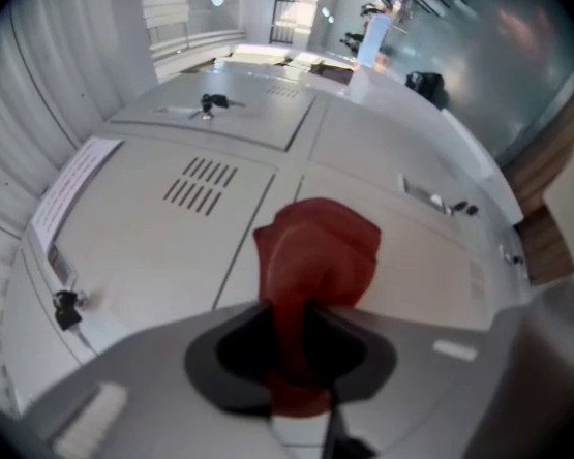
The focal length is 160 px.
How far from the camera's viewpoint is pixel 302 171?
0.17 meters

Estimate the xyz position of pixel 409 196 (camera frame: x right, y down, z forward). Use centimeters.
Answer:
(18.0, -4.6, 19.3)

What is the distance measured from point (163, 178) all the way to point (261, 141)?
12.8cm

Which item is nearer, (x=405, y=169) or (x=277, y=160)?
(x=277, y=160)

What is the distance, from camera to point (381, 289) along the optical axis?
0.13 m

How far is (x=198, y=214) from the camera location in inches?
5.32

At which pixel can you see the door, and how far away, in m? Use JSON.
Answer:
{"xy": [388, 257], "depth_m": 0.147}

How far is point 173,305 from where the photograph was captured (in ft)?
0.33

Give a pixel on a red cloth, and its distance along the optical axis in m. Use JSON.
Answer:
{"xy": [315, 257], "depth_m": 0.105}

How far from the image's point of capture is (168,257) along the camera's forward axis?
0.12 m

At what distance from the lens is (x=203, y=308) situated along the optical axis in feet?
0.35

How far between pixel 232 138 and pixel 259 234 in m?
0.15

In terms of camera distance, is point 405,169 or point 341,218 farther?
point 405,169

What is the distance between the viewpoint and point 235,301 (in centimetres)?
11.2

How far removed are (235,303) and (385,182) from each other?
0.23m

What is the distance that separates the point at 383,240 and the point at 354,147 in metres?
0.15

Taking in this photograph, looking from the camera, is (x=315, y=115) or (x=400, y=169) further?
(x=315, y=115)

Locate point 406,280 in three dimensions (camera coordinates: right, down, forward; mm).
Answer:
(128, 56, 140)

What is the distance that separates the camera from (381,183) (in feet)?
0.63
